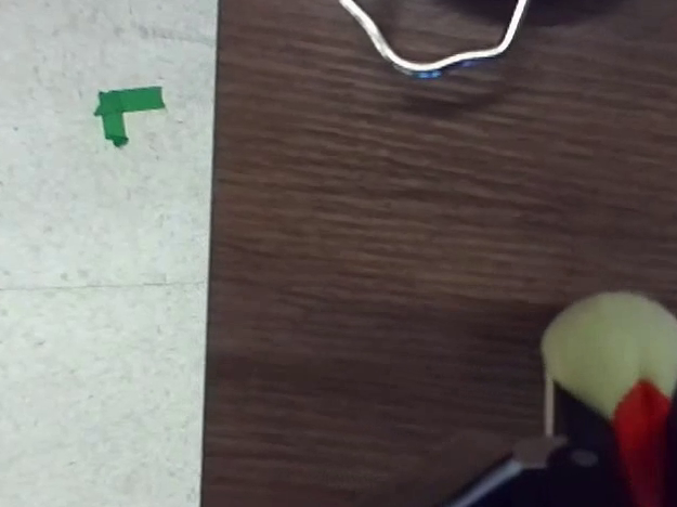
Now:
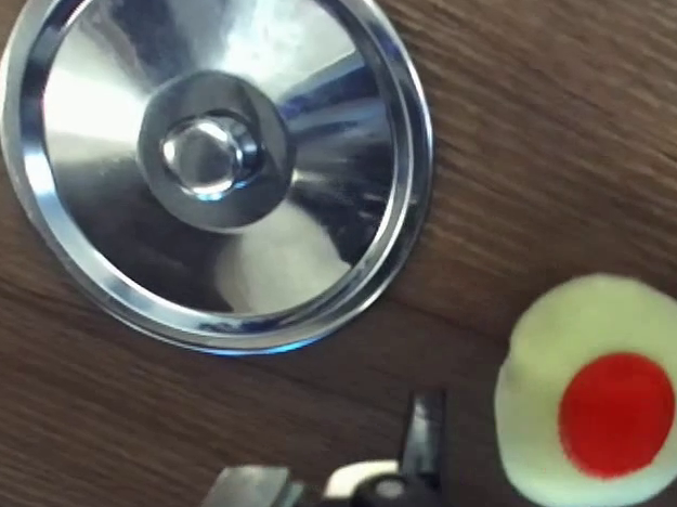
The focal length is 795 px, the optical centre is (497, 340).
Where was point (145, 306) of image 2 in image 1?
out of view
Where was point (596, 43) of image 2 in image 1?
out of view
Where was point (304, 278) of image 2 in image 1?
out of view
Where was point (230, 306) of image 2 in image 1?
out of view
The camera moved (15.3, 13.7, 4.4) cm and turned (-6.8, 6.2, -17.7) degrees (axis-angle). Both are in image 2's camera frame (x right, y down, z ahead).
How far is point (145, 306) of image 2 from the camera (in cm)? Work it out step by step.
Match in image 1: out of view, so can't triangulate
Depth ~ 19.7 cm
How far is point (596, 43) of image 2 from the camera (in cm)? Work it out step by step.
Match in image 1: out of view, so can't triangulate
Depth ~ 17.5 cm
